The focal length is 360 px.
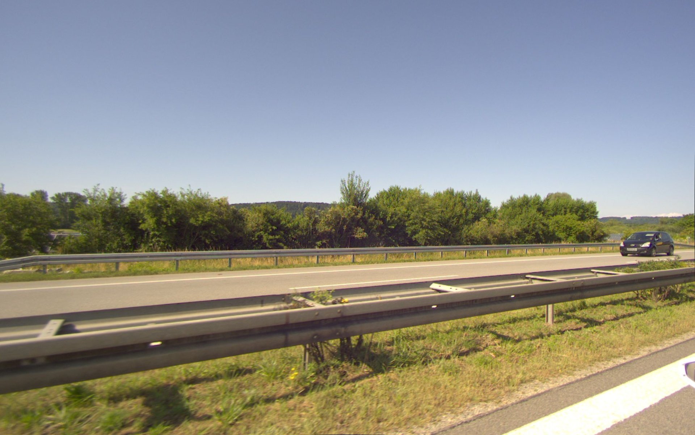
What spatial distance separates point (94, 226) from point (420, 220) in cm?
2418

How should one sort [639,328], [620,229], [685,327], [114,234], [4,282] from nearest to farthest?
[639,328]
[685,327]
[4,282]
[114,234]
[620,229]

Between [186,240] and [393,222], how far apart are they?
16.6m

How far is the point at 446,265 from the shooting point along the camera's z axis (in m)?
14.9

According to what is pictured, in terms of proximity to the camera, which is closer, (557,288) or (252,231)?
(557,288)

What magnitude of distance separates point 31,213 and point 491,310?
25.0m

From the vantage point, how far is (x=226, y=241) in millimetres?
24211

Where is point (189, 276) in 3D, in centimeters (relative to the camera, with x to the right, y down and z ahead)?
(-530, 177, 1174)

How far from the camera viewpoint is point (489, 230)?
37.3m

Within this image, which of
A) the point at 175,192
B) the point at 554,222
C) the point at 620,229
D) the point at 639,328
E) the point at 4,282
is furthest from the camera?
the point at 620,229

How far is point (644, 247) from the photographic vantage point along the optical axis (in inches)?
944

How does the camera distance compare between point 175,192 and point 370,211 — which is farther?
point 370,211

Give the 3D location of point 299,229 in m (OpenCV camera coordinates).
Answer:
(-3.76, 0.64, 26.22)

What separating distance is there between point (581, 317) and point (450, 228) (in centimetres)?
3016

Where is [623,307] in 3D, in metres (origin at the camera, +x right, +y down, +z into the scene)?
(4.94, 1.53, 6.45)

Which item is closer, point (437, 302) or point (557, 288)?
point (437, 302)

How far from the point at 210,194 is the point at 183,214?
200cm

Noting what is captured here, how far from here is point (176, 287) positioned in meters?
9.18

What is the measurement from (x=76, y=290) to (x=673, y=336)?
1180 cm

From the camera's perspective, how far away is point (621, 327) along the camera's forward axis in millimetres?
5260

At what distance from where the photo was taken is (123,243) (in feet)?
69.3

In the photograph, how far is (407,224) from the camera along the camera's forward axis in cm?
3121

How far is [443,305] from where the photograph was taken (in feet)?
12.9
